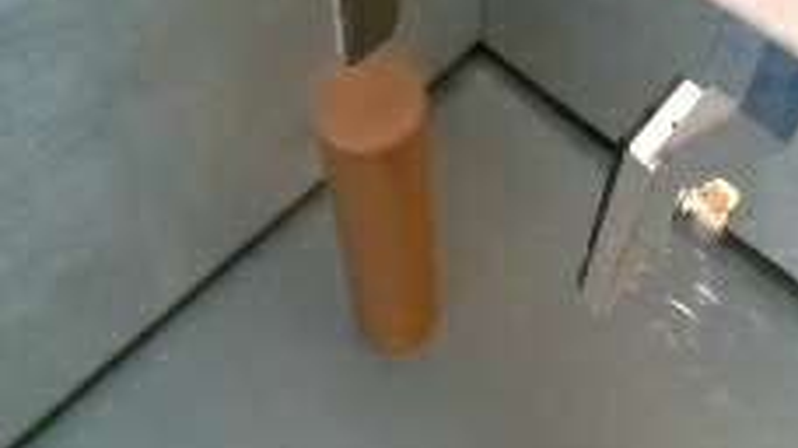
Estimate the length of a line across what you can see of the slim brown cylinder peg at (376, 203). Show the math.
Physical span ≈ 3.6 cm
Endpoints: (335, 206), (429, 200)
Apparent span = √((429 − 335)² + (206 − 200)²) = 94 px
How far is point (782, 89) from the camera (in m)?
0.09
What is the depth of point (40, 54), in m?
0.23
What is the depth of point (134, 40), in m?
0.25
